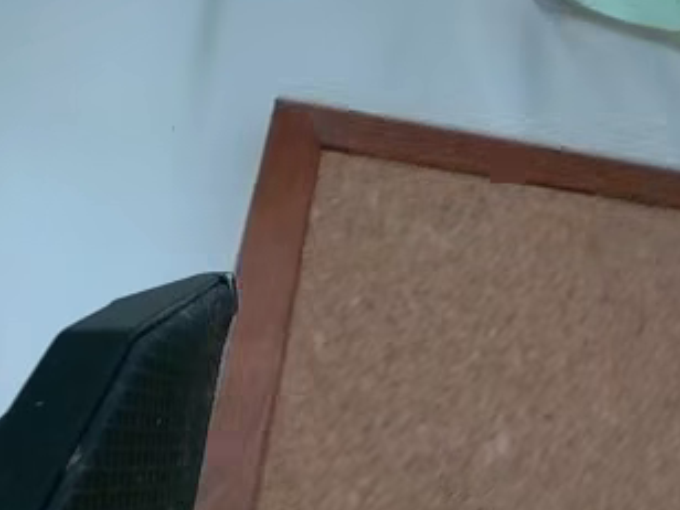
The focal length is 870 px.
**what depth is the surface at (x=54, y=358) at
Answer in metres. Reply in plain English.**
The surface at (x=54, y=358) is at a depth of 0.076 metres.

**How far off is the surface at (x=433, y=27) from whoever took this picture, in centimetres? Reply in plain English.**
From where the picture was taken, the surface at (x=433, y=27) is about 35.4 centimetres away.

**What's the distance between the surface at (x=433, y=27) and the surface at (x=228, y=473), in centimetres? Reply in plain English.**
In the real scene, the surface at (x=433, y=27) and the surface at (x=228, y=473) are separated by 20.8 centimetres, point to point.

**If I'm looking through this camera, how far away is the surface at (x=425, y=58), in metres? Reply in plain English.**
Seen from the camera, the surface at (x=425, y=58) lies at a depth of 0.342 metres.

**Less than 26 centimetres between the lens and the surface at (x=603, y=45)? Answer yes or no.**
no

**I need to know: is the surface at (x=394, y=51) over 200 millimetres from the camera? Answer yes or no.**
yes

